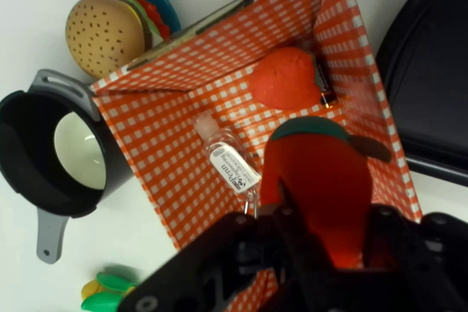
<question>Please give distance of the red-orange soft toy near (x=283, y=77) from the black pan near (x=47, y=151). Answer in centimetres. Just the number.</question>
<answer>26.0</answer>
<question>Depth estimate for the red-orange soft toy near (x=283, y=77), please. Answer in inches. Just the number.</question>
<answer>9.0</answer>
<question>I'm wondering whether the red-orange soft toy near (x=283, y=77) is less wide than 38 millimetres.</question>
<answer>no</answer>
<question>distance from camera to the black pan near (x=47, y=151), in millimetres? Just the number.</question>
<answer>328</answer>
